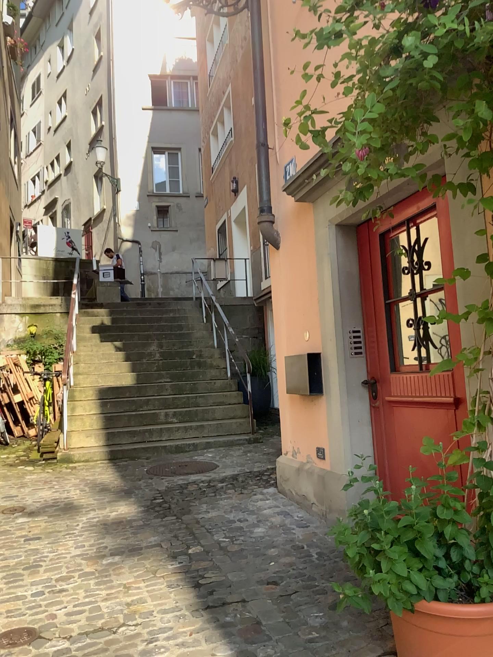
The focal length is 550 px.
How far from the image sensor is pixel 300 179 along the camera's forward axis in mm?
3432

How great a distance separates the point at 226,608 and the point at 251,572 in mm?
378

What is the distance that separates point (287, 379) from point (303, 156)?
1595 mm

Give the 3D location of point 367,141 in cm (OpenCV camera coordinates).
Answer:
(40, -61, 181)

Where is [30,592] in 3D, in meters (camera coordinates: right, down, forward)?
(-1.10, 1.35, 2.77)

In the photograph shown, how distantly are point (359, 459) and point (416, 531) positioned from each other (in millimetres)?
472

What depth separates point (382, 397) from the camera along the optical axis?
132 inches

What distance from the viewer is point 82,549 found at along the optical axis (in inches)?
132

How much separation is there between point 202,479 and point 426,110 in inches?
146

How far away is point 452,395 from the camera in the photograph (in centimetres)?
262

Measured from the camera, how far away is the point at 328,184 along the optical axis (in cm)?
338

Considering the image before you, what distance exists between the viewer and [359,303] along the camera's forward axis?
3.50 m

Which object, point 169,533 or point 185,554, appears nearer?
point 185,554

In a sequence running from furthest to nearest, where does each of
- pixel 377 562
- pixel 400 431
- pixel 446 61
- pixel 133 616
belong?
pixel 400 431 → pixel 133 616 → pixel 377 562 → pixel 446 61

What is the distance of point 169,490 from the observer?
4.55 meters

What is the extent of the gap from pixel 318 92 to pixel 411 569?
2.61 metres

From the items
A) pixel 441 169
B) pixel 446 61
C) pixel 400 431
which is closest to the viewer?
pixel 446 61

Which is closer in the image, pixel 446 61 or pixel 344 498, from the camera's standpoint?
pixel 446 61

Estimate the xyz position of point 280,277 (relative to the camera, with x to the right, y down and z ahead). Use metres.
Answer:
(0.25, -0.38, 4.22)

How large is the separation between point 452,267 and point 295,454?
87.5 inches

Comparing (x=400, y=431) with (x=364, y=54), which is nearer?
(x=364, y=54)

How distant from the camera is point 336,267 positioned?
11.6 feet

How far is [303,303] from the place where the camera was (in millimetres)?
4180
